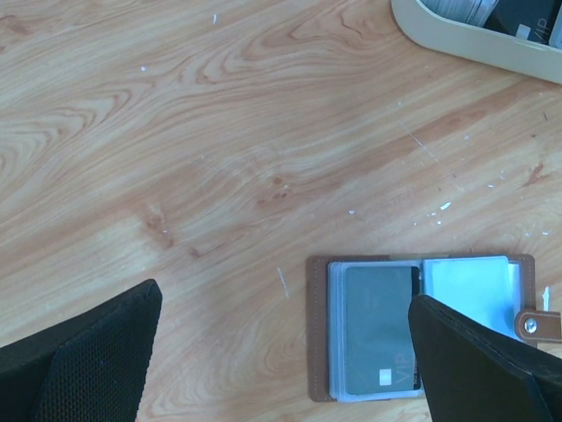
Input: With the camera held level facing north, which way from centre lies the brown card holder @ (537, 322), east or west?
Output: east
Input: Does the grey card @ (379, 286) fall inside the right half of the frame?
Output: yes
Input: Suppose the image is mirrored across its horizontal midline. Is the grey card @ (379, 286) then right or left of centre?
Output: right
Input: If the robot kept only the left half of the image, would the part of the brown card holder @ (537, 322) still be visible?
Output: no
